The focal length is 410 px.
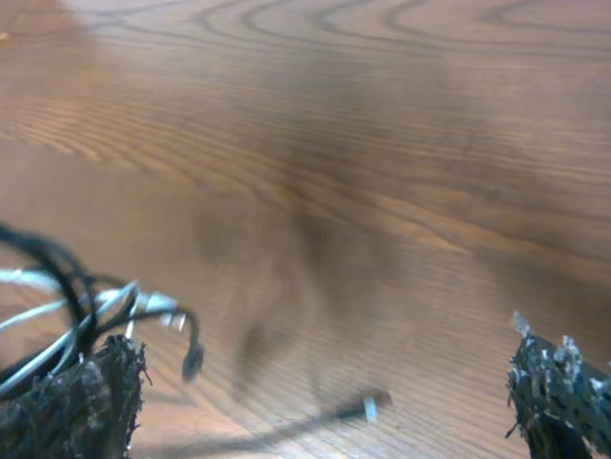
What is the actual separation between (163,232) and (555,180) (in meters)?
0.36

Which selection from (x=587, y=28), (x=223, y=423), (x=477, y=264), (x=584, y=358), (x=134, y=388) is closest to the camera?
(x=134, y=388)

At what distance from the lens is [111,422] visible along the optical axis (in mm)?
84

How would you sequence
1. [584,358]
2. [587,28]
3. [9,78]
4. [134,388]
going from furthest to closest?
[9,78] > [587,28] > [584,358] > [134,388]

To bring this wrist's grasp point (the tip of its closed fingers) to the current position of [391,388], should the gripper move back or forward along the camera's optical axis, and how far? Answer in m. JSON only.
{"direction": "forward", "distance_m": 0.186}

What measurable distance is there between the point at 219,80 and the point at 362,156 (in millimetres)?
235

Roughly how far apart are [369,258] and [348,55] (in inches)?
9.37

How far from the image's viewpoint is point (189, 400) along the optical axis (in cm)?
33.4

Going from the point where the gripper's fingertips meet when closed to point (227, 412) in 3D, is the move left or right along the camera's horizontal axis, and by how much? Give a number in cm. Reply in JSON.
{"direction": "left", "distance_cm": 6.2}

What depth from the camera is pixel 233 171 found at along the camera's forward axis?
429mm

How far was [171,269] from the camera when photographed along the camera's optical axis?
402mm

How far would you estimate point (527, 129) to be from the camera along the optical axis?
327 mm

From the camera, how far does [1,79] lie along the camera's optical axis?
749mm

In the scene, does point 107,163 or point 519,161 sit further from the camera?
point 107,163

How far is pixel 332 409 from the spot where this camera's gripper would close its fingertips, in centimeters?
21.7

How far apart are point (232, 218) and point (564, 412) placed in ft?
1.15

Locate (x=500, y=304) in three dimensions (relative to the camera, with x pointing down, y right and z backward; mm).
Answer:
(51, 134, -278)

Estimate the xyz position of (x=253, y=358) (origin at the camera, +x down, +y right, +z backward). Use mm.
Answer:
(102, -41, -329)

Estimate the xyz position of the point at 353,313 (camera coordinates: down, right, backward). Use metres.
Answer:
(0.064, 0.037, -0.315)

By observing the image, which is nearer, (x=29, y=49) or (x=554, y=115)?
(x=554, y=115)

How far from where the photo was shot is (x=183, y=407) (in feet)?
1.09

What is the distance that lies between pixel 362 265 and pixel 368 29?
274 millimetres

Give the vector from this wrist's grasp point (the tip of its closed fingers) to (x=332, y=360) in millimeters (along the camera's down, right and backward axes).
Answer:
(62, 18, -210)

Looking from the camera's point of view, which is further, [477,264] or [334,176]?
[334,176]

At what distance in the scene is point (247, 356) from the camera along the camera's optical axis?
1.089 feet

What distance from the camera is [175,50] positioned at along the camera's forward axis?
0.58m

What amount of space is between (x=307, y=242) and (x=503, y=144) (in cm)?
18.0
